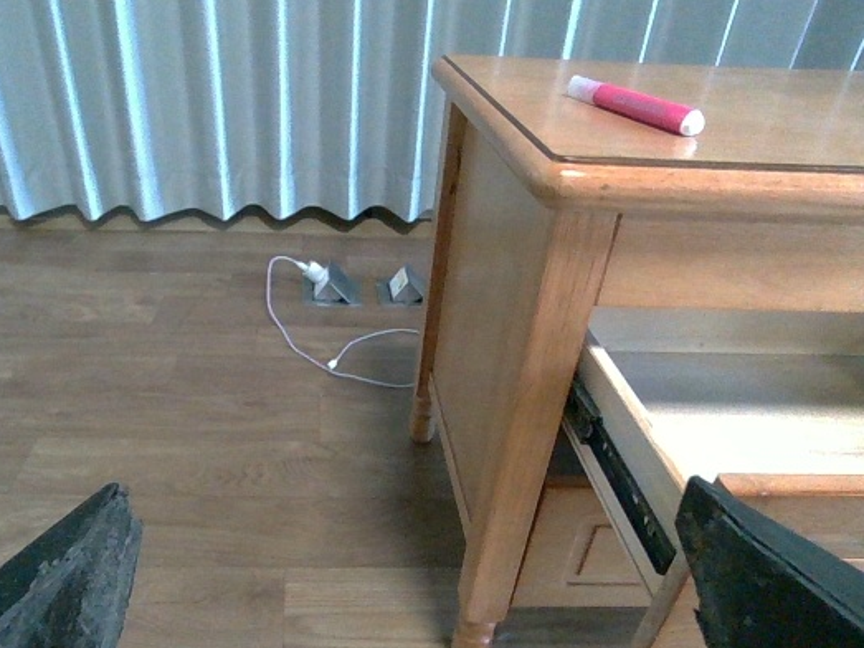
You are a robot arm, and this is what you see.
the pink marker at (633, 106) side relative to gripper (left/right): Right.
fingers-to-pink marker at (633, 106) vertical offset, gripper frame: Up: 0.7 cm.
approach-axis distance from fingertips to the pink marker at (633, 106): 39.8 cm.
